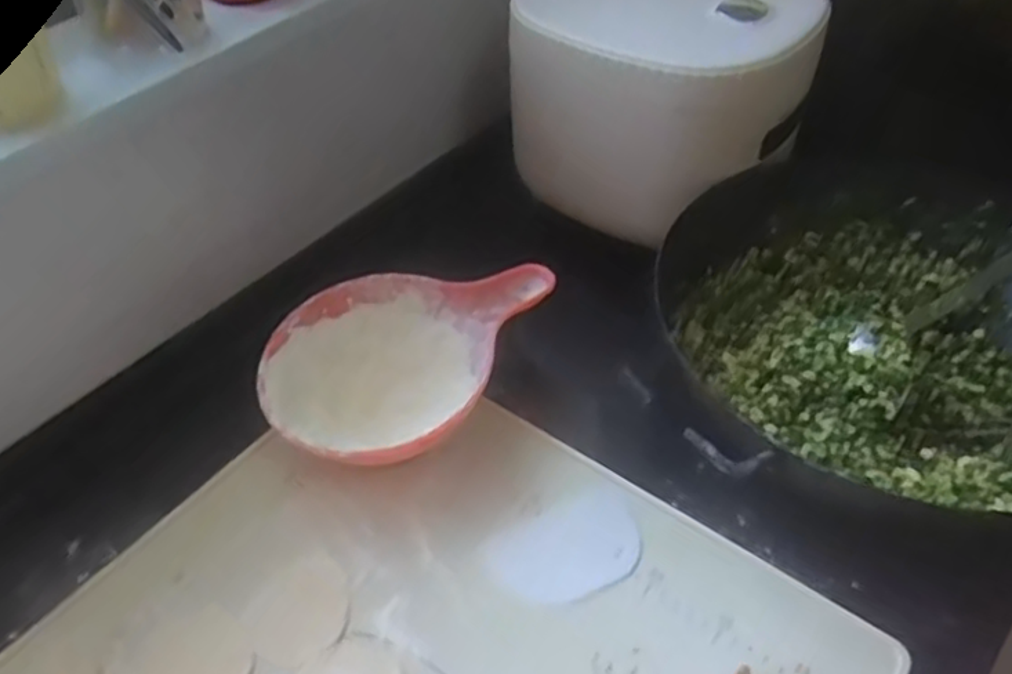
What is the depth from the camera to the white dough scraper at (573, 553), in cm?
56.5
